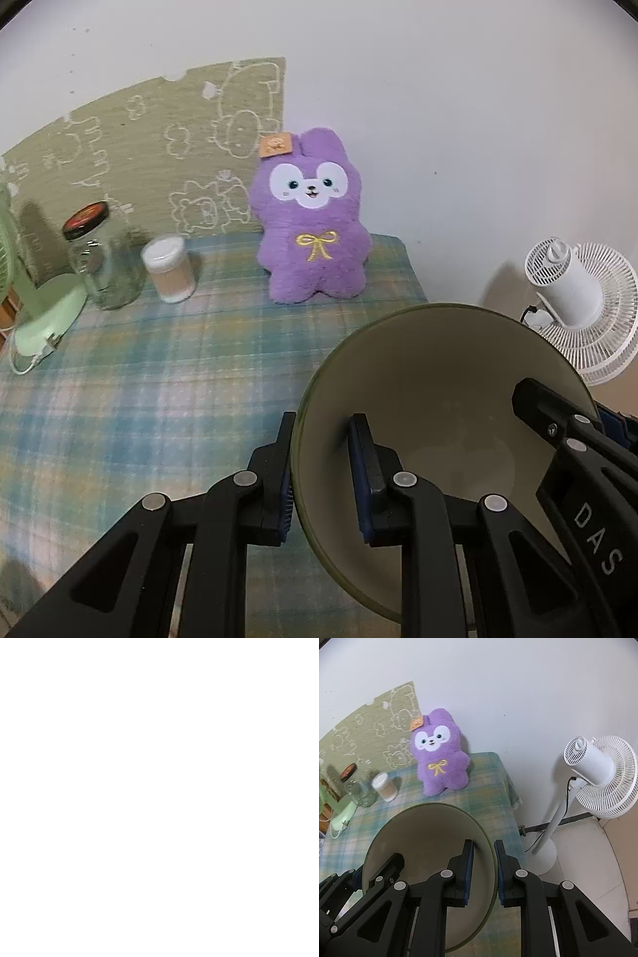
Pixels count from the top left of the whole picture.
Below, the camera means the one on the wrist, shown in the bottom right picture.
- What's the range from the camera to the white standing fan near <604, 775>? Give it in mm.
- about 326 mm
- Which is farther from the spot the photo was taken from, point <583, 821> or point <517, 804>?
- point <583, 821>
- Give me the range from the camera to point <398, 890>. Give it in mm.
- about 61 mm
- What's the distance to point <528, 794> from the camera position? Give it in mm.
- about 682 mm
